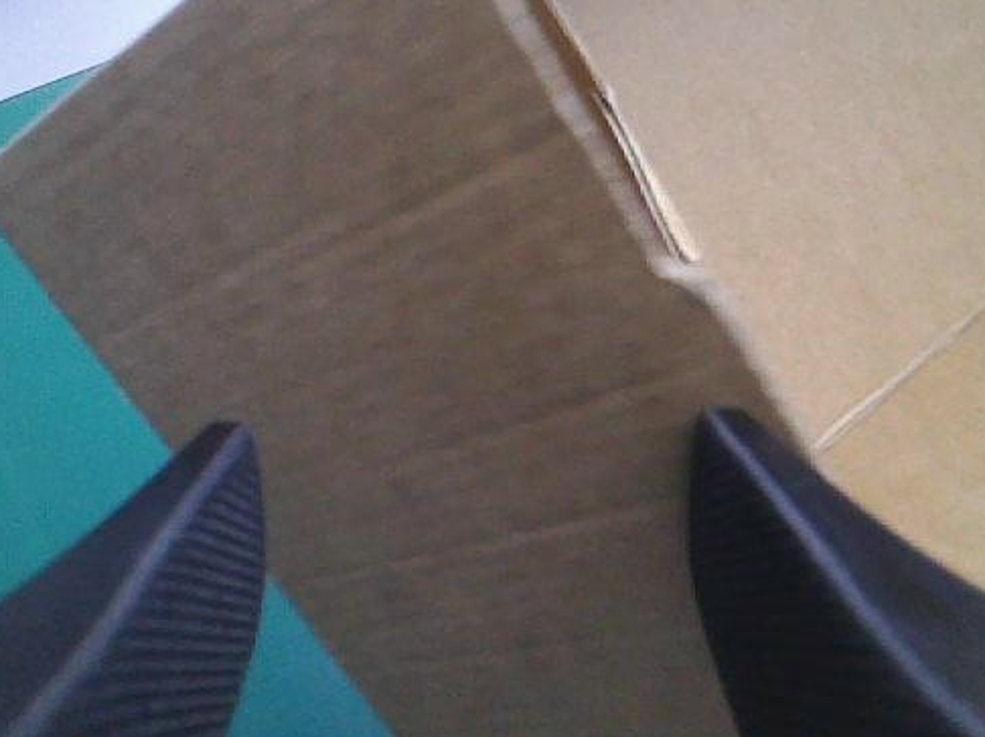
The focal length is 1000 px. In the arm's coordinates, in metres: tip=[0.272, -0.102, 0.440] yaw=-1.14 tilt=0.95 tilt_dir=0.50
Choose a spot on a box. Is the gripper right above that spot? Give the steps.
Box: at (436, 256)
Where the gripper would land: (498, 538)
Gap right in the image ≈ -0.003 m
Gap up in the image ≈ 0.025 m
Image right, in the arm's axes = (cos(yaw), sin(yaw)) = (cos(-1.14), sin(-1.14)) = (0.418, -0.909)
Image up, in the arm's axes = (-sin(yaw), cos(yaw)) = (0.909, 0.418)
Move = gap right · image right + gap up · image up = -0.003 · (0.418, -0.909) + 0.025 · (0.909, 0.418) = (0.021, 0.013) m
Goal = tip + move = (0.272, -0.102) + (0.021, 0.013) = (0.293, -0.089) m
Length of the move = √(0.021² + 0.013²) = 0.025 m
Lined up (within 0.02 m)? 0.025 ≥ 0.02, so no
